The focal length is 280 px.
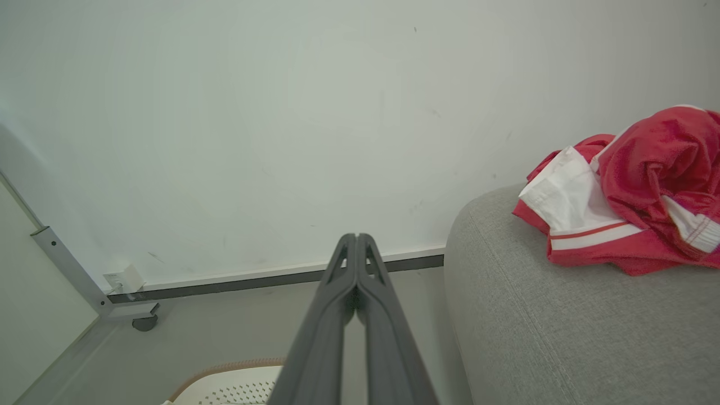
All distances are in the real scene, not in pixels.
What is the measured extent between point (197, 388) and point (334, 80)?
657 millimetres

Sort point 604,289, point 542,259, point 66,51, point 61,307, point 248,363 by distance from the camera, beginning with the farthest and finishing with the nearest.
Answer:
point 61,307 > point 66,51 > point 248,363 > point 542,259 > point 604,289

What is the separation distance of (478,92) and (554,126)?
7.61 inches

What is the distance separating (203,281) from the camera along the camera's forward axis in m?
0.909

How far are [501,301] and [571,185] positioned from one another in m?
0.134

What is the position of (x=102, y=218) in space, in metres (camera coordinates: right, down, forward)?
(-0.784, -0.020, 0.821)

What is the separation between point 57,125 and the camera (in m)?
0.681

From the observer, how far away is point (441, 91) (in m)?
0.577

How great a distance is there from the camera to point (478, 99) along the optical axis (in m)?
0.579

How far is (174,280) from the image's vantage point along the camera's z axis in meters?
0.931

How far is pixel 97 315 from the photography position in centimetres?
81.5

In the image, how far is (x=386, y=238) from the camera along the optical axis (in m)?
0.781

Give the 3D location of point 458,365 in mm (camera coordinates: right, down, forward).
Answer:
(206, 287, 553)

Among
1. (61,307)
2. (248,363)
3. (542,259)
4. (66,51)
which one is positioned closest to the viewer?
(542,259)

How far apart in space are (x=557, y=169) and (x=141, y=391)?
37.78 inches

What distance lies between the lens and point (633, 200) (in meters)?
0.216

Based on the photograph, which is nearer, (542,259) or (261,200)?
(542,259)

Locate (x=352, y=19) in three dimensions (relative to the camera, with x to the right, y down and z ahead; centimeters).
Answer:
(-0.9, -40.0, 52.5)

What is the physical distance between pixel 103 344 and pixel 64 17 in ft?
2.929

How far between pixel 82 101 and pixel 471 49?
91.0 cm

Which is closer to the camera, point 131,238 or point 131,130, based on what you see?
point 131,130

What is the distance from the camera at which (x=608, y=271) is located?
0.239 meters

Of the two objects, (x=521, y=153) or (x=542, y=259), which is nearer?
(x=542, y=259)
